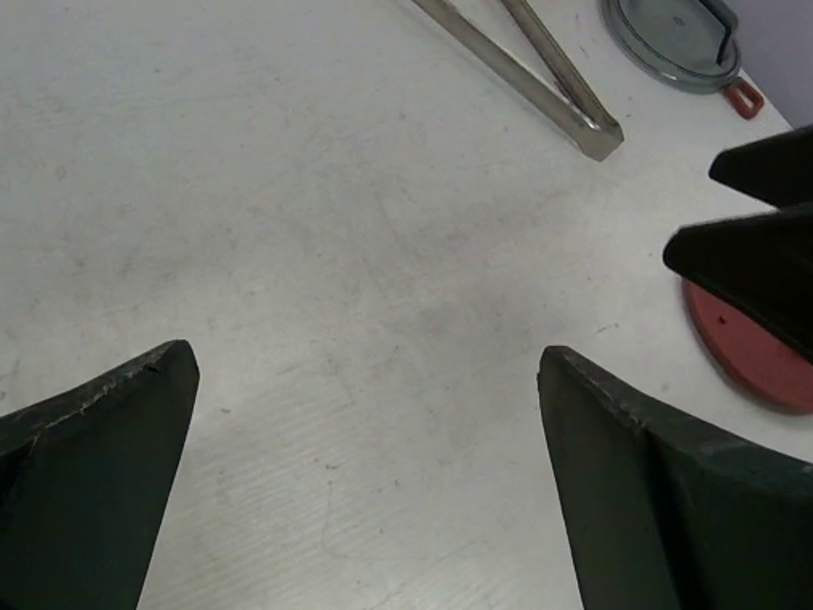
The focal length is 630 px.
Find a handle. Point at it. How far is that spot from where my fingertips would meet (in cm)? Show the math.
Where the fingertips would meet: at (363, 358), depth: about 14.9 cm
Handle: at (741, 93), depth: about 58.0 cm
Ahead = object depth - fingertip depth = 58.0 - 14.9 = 43.1 cm
Right of the fingertips: about 33.6 cm
Down from the fingertips: about -19.8 cm
Straight-line distance = sqrt(ahead^2 + right^2 + down^2) = sqrt(43.1^2 + 33.6^2 + (-19.8)^2) = 58.1 cm
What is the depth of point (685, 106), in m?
0.54
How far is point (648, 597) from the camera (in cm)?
8.7
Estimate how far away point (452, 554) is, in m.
0.30
